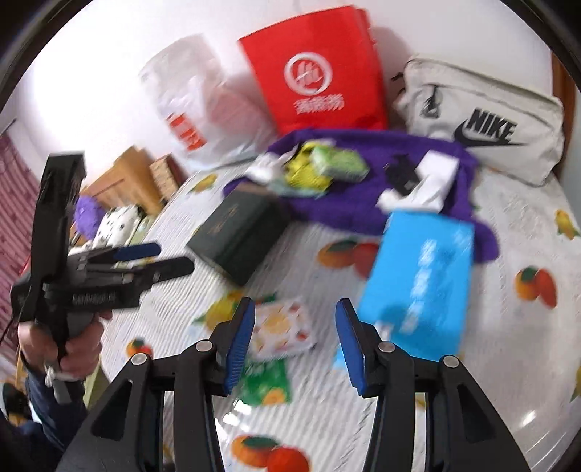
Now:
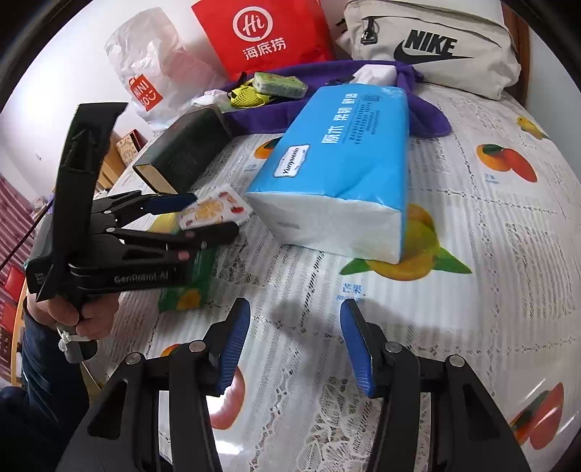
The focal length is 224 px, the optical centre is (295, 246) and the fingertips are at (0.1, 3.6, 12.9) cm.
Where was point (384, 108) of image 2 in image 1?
[456, 273]
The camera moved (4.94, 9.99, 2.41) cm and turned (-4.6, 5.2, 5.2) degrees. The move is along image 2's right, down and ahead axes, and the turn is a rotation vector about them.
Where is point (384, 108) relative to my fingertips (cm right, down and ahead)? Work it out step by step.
Same point in image 1: (456, 273)
Lens distortion: too large to triangulate
Depth by eye ~ 12.9 cm
Right of the camera ~ 6.4 cm
Down from the camera ~ -10.0 cm
From the fingertips = (right, down, depth) - fingertips = (6.4, -10.0, 12.9) - (0.1, 3.6, 12.9) = (6.3, -13.6, 0.0) cm
Would closing now pinch that exact spot? no
